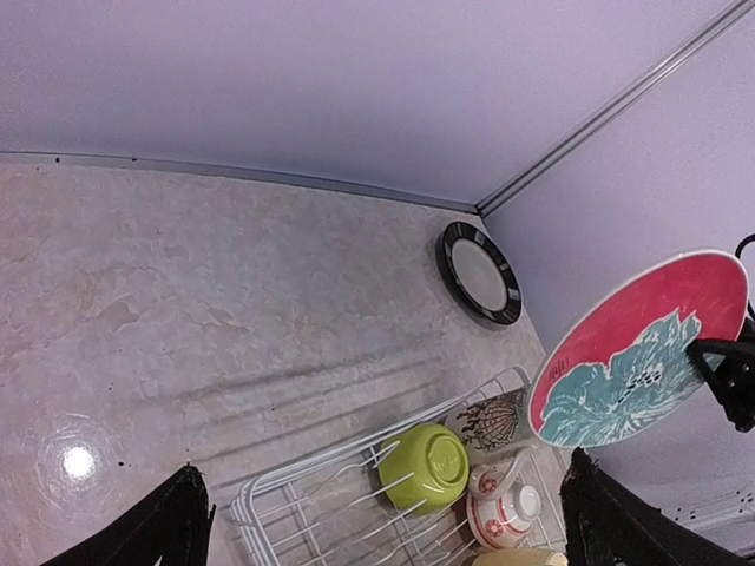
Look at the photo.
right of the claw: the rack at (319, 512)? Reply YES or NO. NO
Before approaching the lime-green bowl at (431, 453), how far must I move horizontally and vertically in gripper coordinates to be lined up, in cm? right 5.5 cm, then down 25.1 cm
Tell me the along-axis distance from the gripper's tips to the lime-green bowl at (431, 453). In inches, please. 8.9 in
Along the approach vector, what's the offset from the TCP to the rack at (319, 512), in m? 0.175 m
